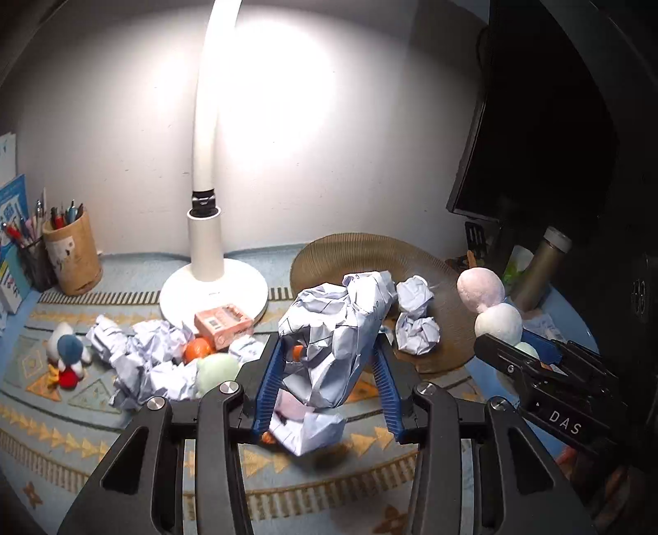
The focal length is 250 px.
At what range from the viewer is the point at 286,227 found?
16.32 inches

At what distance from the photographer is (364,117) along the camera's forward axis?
1.089 feet

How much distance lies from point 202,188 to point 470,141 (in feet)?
1.229

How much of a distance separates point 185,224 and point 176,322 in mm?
171

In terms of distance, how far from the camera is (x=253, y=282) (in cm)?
35.5

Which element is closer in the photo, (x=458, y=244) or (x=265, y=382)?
(x=265, y=382)

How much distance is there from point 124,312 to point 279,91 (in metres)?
0.378

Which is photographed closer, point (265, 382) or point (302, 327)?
point (265, 382)

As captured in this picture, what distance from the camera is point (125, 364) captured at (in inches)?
6.48

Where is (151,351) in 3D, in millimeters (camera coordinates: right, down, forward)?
(-181, 80, 209)

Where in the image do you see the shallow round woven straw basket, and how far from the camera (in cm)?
(370, 246), 42.1 cm

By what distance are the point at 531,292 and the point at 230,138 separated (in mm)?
640

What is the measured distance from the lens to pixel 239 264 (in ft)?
1.250

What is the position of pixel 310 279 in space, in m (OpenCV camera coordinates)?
(-0.022, 0.007, 0.355)

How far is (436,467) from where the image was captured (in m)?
0.042

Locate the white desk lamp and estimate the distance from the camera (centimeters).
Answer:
[209,263], 32.2 centimeters

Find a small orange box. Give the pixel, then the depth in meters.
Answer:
(224, 324), 0.248 meters

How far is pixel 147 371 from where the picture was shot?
0.181m

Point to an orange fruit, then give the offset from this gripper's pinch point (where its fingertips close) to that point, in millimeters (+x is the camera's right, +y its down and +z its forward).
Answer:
[197, 349], offset (-133, 43, 99)

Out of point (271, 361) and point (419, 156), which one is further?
point (419, 156)

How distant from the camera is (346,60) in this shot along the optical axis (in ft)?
0.880

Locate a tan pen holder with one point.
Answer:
(74, 257)
